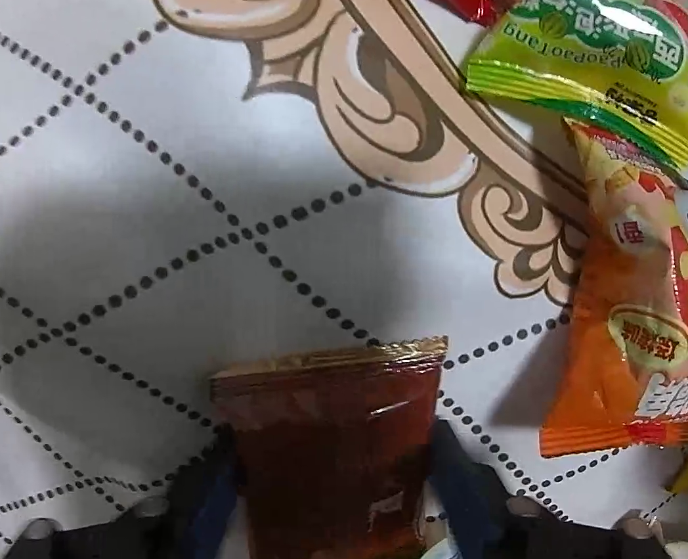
How far off is pixel (416, 227) from whoever took this picture? Round it. Say it as you would aloud.
ten centimetres

What's the distance to pixel (79, 318) from the camera position? Round it. Say it as you would aloud.
nine centimetres

How far is pixel (136, 126) from me, looking through this camera? Round it. Say it as you would aloud.
eight centimetres

How far from the camera would you say pixel (308, 151) is? Round it. Say it as you would aloud.
nine centimetres

Along the viewing direction, how far away is pixel (216, 309)? Round it. Say it as you would aloud.
nine centimetres

How far does the camera sit from pixel (290, 517)? Round it. Say it as you would aloud.
ten centimetres

Depth of pixel (655, 322) from the viewer? Round it. Say it as you would aloud.
eight centimetres

